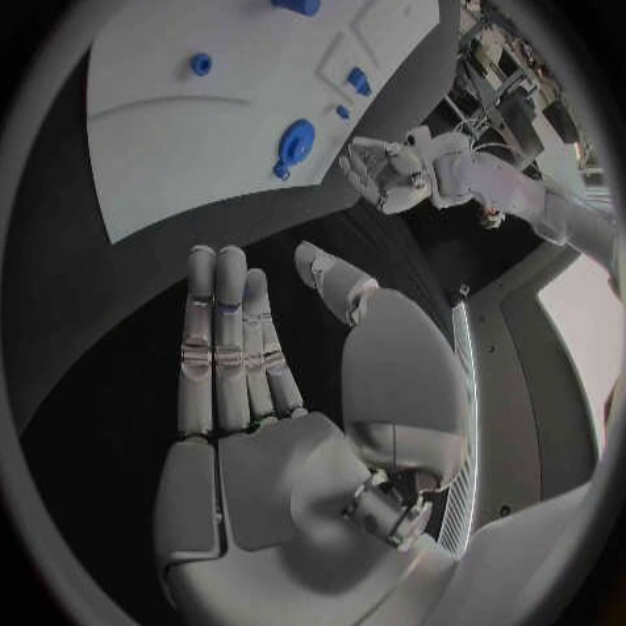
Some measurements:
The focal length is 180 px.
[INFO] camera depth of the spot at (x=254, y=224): 31.4cm
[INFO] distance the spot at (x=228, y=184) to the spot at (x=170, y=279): 15.1cm
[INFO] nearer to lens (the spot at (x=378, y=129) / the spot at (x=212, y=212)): the spot at (x=212, y=212)
